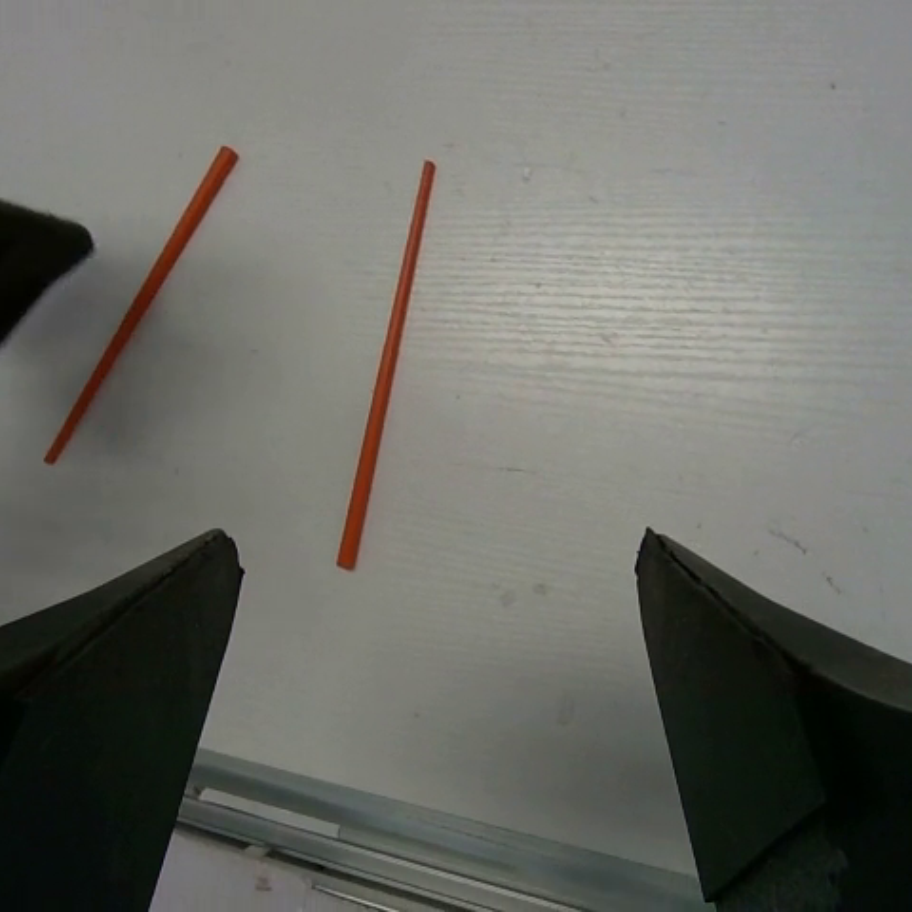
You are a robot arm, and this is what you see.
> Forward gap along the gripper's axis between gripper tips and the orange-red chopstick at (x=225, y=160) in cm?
Roughly 26.2 cm ahead of the tips.
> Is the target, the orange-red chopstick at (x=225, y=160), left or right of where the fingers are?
Left.
